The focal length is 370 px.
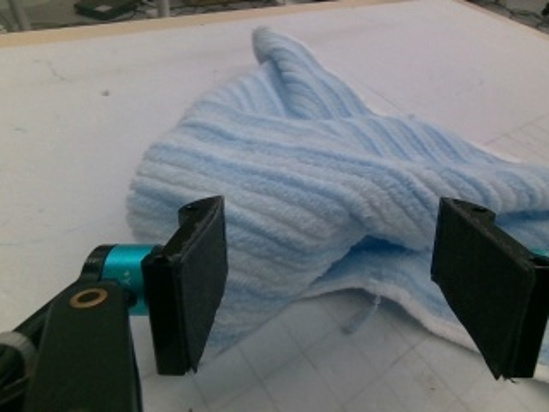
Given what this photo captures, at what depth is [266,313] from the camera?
0.155 m

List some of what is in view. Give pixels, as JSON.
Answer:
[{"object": "towel", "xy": [318, 181]}]

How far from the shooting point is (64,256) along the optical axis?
6.65 inches

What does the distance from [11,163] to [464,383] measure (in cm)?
24.4

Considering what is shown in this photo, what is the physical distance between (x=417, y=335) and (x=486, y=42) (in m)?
0.411

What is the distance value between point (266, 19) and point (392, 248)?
317mm

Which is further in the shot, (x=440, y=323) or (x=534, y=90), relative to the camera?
(x=534, y=90)

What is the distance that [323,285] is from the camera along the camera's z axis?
0.540 ft

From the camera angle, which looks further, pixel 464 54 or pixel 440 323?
pixel 464 54

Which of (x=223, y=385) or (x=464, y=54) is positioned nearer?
(x=223, y=385)

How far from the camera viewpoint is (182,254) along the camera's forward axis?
0.241 feet

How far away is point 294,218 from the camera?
0.503ft

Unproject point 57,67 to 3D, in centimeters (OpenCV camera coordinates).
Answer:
(-15.9, -10.2, 28.2)

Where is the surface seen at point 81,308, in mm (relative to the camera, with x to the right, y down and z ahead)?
(-32, 17, 64)

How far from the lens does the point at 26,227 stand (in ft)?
0.585

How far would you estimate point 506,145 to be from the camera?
0.881ft

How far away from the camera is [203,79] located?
0.290 meters

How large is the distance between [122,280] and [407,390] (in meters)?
0.116
